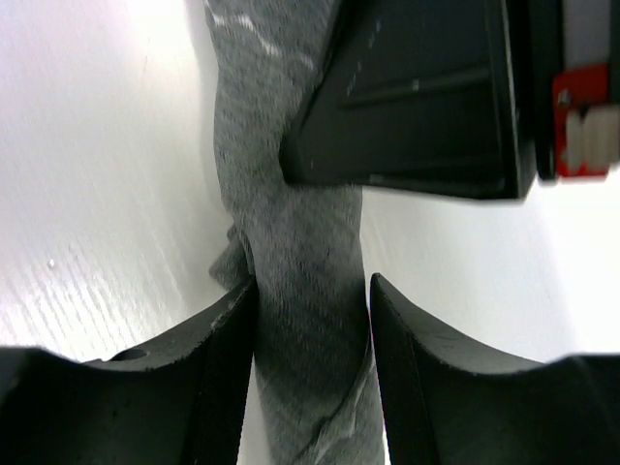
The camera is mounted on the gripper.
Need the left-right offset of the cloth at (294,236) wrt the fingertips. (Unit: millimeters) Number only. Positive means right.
-6
